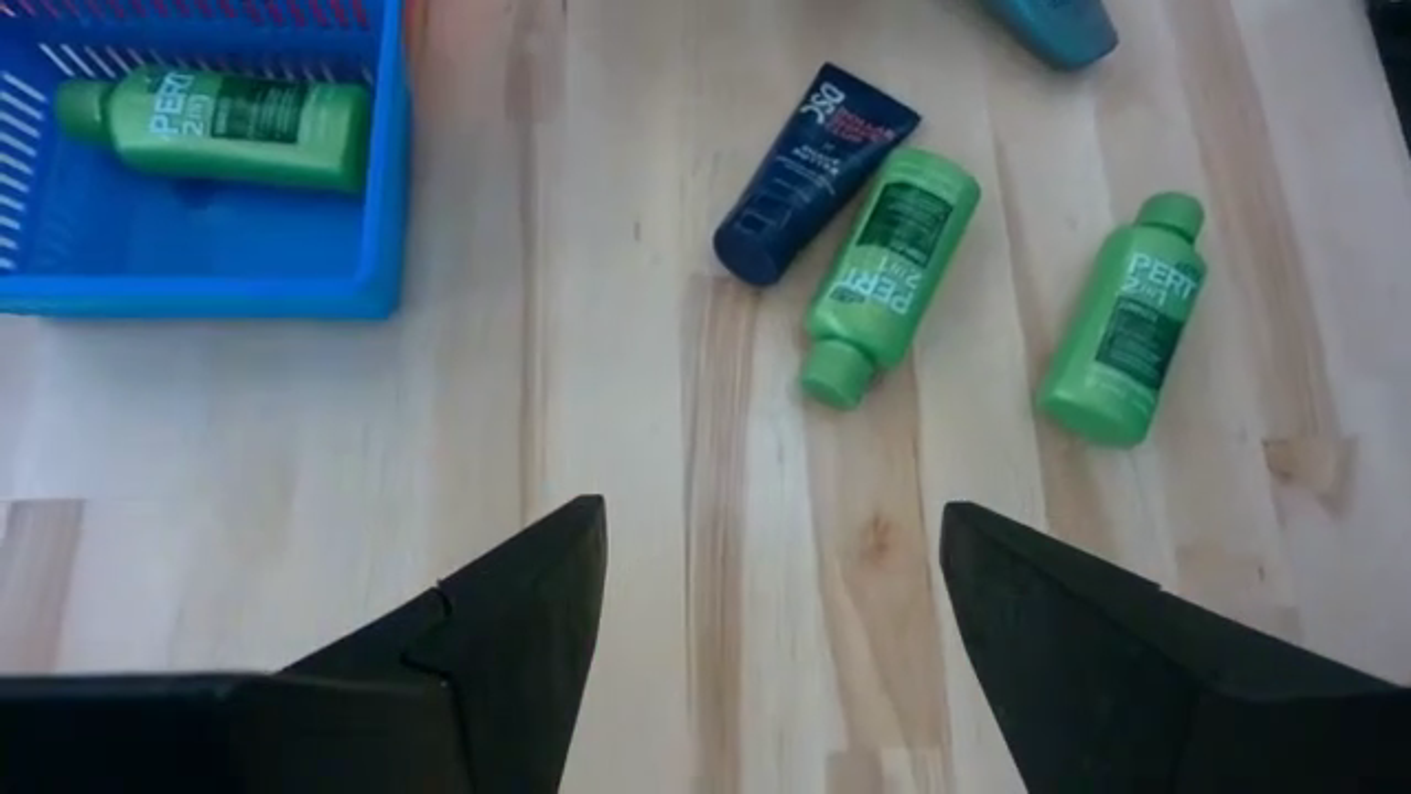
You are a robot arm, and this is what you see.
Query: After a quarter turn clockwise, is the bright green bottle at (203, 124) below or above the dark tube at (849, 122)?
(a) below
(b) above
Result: (b)
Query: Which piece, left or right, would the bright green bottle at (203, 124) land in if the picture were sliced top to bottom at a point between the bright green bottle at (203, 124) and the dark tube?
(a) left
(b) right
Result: (a)
